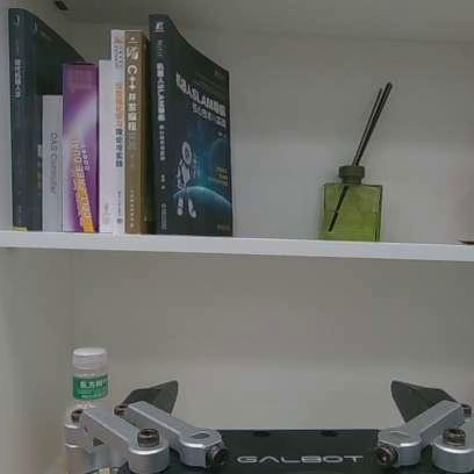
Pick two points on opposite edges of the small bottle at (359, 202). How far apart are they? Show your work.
Physical span ≈ 9.0 cm
Edges: (323, 201), (381, 204)
Span in the image = √((381 − 323)² + (204 − 201)²) = 58 px
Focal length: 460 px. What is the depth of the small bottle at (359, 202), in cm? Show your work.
Depth = focal length × physical span / span in the image = 460 × 9.0 / 58 = 71.4 cm
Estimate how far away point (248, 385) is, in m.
0.770
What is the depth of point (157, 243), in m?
0.508
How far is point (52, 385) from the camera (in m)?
0.680
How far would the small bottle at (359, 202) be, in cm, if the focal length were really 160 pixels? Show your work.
Depth = focal length × physical span / span in the image = 160 × 9.0 / 58 = 24.8 cm
